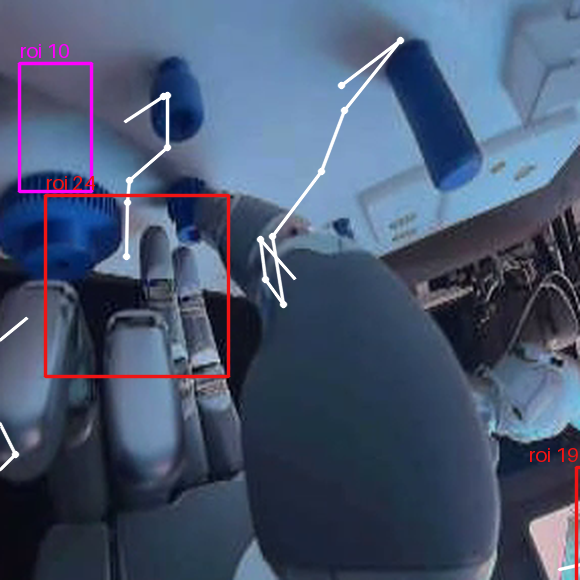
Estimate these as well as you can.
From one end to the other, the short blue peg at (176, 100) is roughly 1.9cm.
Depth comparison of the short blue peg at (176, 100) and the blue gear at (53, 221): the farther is the blue gear.
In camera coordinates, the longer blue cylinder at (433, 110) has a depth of 6.0cm.
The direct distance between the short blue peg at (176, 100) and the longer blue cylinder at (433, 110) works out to 7.0cm.
